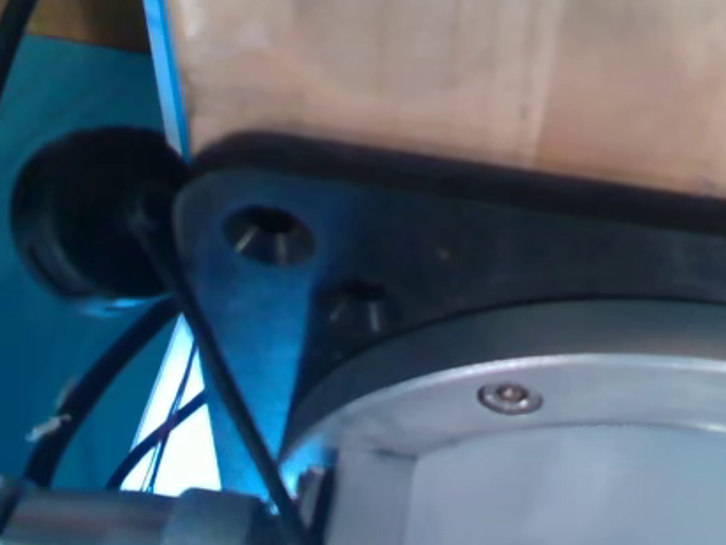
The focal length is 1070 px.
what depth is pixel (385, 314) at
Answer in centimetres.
14.3 cm, roughly.

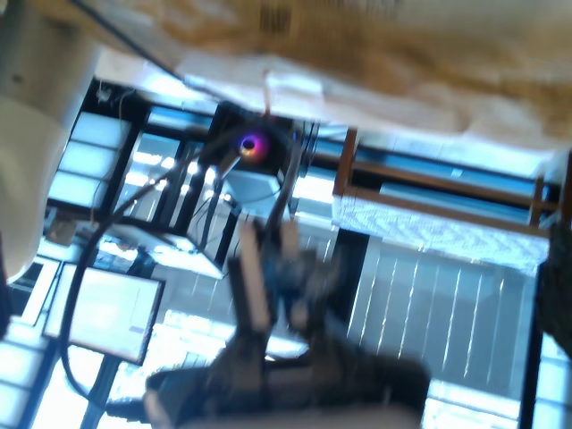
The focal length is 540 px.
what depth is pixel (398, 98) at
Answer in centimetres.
43.3 cm, roughly.

